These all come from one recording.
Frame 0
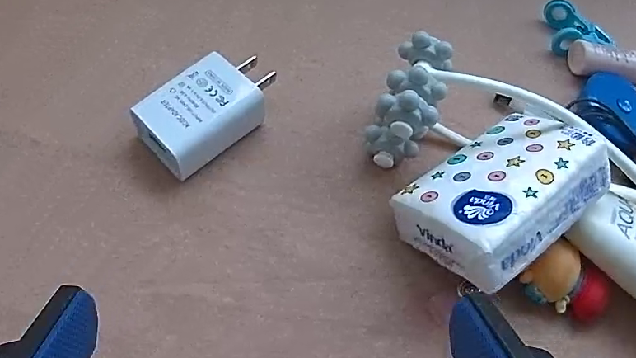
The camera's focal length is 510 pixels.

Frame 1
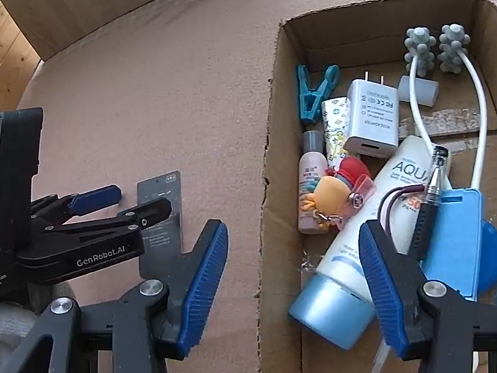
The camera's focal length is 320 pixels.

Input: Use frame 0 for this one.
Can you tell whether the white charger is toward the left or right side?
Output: left
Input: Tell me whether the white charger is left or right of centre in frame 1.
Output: right
